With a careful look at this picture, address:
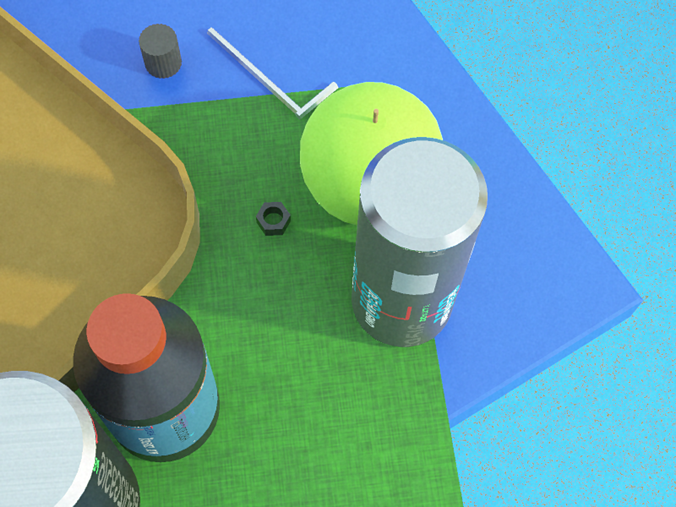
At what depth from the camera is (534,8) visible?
1.71m

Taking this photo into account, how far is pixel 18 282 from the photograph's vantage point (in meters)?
0.56

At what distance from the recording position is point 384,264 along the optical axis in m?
0.46

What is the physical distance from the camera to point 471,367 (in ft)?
1.82

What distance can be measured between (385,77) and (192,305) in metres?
0.17

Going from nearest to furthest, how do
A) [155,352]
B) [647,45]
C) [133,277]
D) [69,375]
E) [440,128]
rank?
[155,352] → [69,375] → [133,277] → [440,128] → [647,45]

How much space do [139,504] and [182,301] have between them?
0.353ft

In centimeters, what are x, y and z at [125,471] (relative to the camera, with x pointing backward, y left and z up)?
(-48.5, 9.6, -9.8)

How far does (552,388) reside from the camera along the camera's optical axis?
1.46 metres

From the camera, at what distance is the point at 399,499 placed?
528 millimetres

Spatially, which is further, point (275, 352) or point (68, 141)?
point (68, 141)

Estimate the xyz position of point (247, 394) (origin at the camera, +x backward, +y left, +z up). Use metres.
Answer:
(-0.547, 0.046, -0.071)

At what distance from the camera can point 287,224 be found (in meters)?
0.58

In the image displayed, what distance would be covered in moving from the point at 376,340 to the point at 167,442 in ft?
0.40

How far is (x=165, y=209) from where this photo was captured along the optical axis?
0.58m

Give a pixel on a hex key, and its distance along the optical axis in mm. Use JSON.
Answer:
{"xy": [269, 82], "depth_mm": 614}

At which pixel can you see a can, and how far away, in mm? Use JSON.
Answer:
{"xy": [415, 238], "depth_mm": 436}

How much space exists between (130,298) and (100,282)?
0.14 m

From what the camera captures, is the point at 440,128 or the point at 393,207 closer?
the point at 393,207
